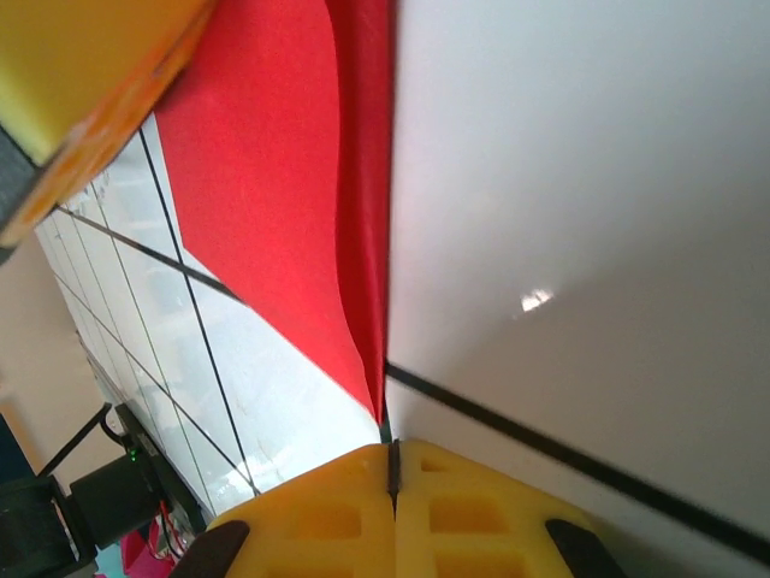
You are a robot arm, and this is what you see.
### Euclidean distance, fingertips → the red sheet located at x=277, y=119? (in cm) Digits only.
6.9

